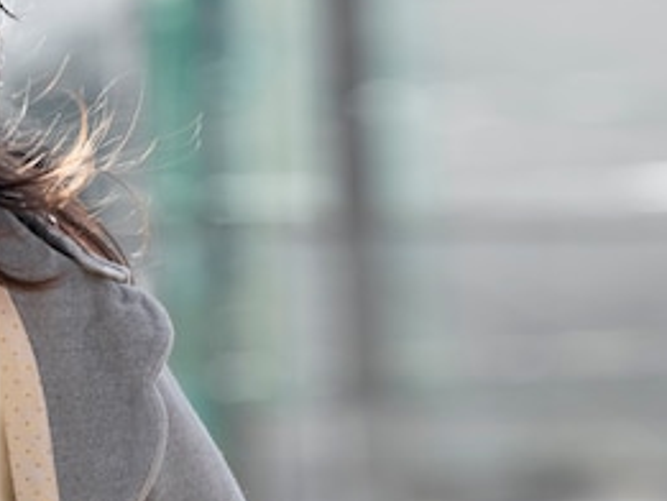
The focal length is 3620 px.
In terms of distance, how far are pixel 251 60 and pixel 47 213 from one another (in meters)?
7.30

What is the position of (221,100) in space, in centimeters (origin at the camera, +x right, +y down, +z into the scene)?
(-33, -44, 1061)

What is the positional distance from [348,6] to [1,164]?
7989mm

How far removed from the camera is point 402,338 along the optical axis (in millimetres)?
11594

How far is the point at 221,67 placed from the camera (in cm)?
1060

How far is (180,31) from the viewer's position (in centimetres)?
1044

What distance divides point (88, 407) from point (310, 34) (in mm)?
7702

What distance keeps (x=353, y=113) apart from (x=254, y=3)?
1284 millimetres

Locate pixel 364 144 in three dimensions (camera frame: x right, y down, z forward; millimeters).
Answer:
(100, -347, 11853)

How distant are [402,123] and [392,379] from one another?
2.79 feet

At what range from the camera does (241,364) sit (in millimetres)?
10489

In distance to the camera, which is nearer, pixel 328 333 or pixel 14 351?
pixel 14 351

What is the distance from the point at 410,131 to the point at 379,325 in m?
0.67

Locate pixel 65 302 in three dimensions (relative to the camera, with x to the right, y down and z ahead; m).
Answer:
(-0.24, 0.05, 3.29)

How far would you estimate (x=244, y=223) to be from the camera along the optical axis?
1068 centimetres

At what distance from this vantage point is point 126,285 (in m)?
3.31

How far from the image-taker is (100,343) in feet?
10.8

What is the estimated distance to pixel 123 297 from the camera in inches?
130

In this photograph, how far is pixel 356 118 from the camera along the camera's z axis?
1195 cm
